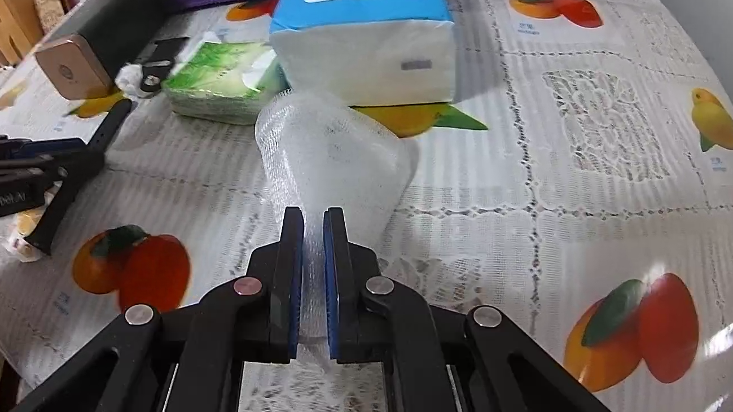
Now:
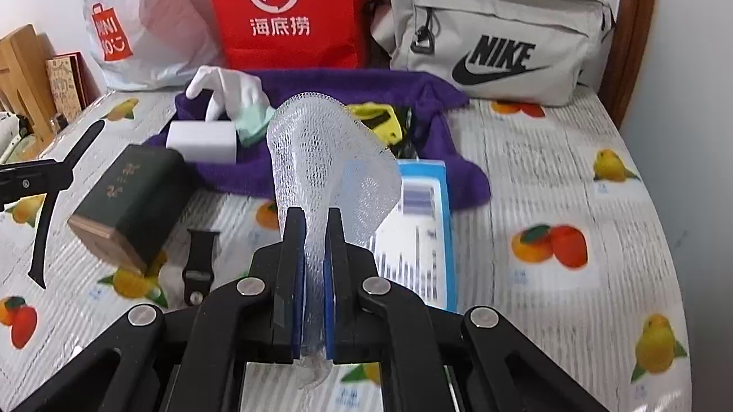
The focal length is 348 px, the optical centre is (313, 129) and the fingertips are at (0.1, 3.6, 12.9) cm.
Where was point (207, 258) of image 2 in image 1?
[171, 52]
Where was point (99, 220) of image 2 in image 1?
[64, 35]
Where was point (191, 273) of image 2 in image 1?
[151, 63]
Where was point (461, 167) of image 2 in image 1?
out of view
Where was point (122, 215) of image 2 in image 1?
[87, 23]
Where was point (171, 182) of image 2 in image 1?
[141, 7]
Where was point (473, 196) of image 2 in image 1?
out of view
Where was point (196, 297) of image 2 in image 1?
[152, 80]
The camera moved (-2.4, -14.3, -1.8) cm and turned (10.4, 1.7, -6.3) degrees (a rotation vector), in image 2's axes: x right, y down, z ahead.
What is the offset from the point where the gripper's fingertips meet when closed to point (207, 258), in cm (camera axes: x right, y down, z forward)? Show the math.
Same point in image 1: (171, 52)
Lens distortion: too large to triangulate
Depth by eye ≈ 28.8 cm
Right of the camera ≈ -9.5 cm
Down from the camera ≈ 11.6 cm
From the fingertips = (right, down, depth) − fingertips = (-9.5, 11.6, 28.8) − (0.1, 3.6, 12.9) = (-9.6, 8.0, 15.9) cm
Is that point where the fingertips would close? no
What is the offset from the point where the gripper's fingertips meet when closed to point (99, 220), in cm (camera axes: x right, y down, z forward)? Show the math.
Same point in image 1: (64, 35)
Lens distortion: too large to triangulate
Depth by eye ≈ 26.1 cm
Right of the camera ≈ -19.2 cm
Down from the camera ≈ 8.2 cm
From the fingertips = (right, down, depth) − fingertips = (-19.2, 8.2, 26.1) − (0.1, 3.6, 12.9) = (-19.3, 4.6, 13.2) cm
Is that point where the fingertips would close? no
